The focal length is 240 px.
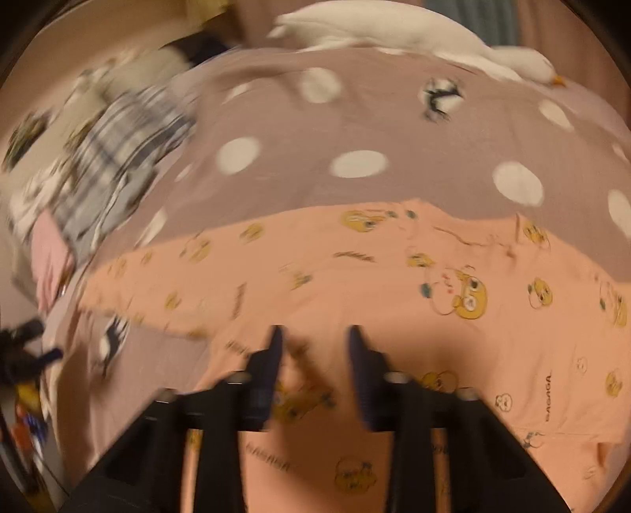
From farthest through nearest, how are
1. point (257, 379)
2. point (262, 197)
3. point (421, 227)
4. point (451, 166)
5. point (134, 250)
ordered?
point (134, 250) > point (262, 197) > point (451, 166) > point (421, 227) > point (257, 379)

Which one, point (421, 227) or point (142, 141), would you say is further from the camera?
point (142, 141)

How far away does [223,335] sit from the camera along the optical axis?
187 mm

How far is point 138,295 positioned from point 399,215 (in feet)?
1.04

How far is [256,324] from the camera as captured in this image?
0.595ft

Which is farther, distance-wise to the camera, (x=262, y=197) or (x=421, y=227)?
(x=262, y=197)

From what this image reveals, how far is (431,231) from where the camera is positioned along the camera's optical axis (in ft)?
0.63

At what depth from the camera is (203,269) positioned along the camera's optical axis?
0.24 metres

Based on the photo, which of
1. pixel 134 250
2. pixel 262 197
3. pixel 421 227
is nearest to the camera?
pixel 421 227

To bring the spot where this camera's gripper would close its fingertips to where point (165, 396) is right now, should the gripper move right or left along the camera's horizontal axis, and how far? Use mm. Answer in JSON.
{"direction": "left", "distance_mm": 57}

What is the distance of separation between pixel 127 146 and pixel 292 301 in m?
0.73

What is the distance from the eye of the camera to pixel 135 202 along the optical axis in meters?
0.43

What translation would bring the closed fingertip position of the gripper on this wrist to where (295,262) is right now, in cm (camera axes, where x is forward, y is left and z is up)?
(8.2, 1.7, 4.5)

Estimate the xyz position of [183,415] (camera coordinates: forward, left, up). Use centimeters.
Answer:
(6.7, 4.7, -5.1)

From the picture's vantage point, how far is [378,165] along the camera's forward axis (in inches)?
10.17

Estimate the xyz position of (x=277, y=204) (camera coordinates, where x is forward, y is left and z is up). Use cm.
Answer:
(26.8, 4.2, 7.7)

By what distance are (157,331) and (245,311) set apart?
0.11 m

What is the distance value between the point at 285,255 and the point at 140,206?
0.43 m

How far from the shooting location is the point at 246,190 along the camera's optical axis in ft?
0.99

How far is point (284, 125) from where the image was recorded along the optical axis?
0.32 m

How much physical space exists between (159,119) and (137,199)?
0.38m

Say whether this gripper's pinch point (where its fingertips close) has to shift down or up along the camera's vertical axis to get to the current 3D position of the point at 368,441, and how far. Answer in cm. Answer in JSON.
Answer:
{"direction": "down", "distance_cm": 6.1}

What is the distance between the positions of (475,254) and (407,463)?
0.17m

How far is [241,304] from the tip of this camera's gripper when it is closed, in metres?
0.10

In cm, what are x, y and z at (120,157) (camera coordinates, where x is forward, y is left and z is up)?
(47.7, 56.4, 33.3)

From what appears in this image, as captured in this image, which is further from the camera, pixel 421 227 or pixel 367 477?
pixel 421 227

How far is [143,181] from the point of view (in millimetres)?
463
